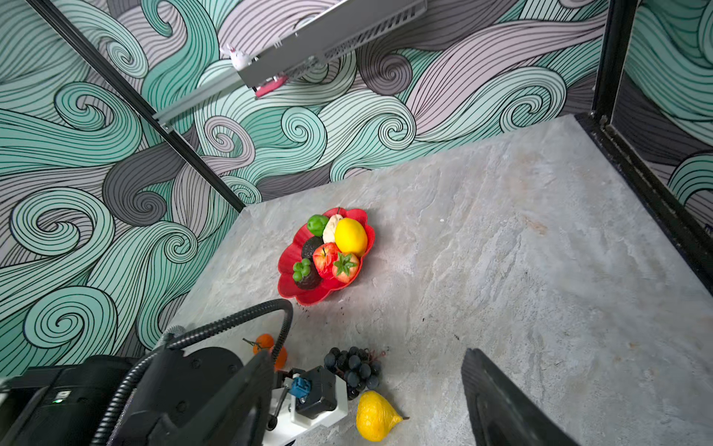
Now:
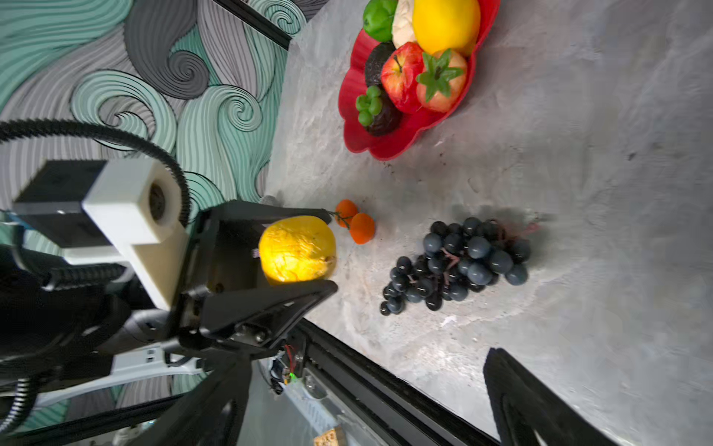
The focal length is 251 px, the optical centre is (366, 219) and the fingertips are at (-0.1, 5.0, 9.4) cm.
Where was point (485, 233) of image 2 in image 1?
[360, 355]
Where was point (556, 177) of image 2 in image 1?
[396, 327]
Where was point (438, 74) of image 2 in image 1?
[344, 263]
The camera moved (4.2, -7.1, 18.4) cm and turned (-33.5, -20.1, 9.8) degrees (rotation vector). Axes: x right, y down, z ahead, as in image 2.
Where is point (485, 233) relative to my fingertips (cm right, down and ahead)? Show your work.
In image 1: (360, 355)
Lens distortion: small, but non-square pixels can throw off triangulation
Estimated depth ≈ 22.8 cm
Right of the camera = (x − centre x) × depth / focal length = (485 − 366) × 22.8 / 251 = 10.8 cm
Down from the camera = (y − centre y) × depth / focal length = (233 − 219) × 22.8 / 251 = 1.3 cm
From the fingertips = (right, down, depth) − fingertips = (10.8, 1.3, 22.8) − (-0.1, 5.0, 9.4) = (10.9, -3.7, 13.4) cm
Between the fingers? no
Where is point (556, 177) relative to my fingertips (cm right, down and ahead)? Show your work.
In image 1: (396, 327)
Lens distortion: small
With the camera's turn undone = (396, 327) rotated by (33.5, 20.1, -9.8) degrees = (497, 161)
Shift in x = 497 − 556 = -59 px
Pixels from centre = 497 − 366 = 131 px
Depth = (focal length × move right − pixels from centre × move ahead) / shift = (251 × 4.2 − 131 × 18.4) / (-59) = (1054.2 − 2410.4) / (-59) = -1356.2 / (-59) = 23.0 cm
Right of the camera ≈ 17.4 cm
Down from the camera ≈ -3.6 cm
From the fingertips = (right, down, depth) − fingertips = (17.4, -3.6, 23.0) − (-0.1, 5.0, 9.4) = (17.5, -8.6, 13.6) cm
Between the fingers? no
